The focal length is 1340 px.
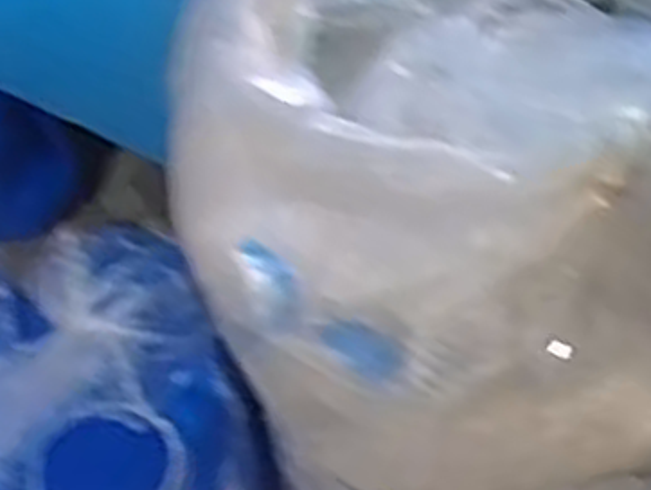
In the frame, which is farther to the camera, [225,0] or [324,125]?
[225,0]

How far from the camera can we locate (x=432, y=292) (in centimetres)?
84.8

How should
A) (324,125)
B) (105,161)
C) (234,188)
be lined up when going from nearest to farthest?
1. (324,125)
2. (234,188)
3. (105,161)

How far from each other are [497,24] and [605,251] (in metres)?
0.25

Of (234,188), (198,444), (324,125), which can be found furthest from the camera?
(198,444)

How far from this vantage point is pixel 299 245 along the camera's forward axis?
904mm

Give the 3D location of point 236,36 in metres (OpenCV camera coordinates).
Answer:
(-0.057, -0.133, 0.891)

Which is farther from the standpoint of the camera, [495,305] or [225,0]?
[225,0]

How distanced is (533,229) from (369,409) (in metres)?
0.20

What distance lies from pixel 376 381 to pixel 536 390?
0.11 meters

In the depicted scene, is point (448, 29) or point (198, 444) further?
point (198, 444)

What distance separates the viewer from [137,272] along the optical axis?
1210 millimetres

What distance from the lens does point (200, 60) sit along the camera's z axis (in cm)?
88.2

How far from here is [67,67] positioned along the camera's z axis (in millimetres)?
1698

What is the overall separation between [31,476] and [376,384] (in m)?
0.38

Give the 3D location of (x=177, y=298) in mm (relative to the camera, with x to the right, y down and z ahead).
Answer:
(-129, 47, 1187)

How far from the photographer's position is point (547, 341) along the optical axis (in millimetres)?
841

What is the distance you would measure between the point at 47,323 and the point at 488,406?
454 millimetres

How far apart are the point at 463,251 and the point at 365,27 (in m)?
0.25

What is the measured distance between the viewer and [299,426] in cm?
97.4

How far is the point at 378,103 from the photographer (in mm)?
933

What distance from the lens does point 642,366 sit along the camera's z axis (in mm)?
860

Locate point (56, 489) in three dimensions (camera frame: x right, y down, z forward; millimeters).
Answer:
(-226, 205, 1138)
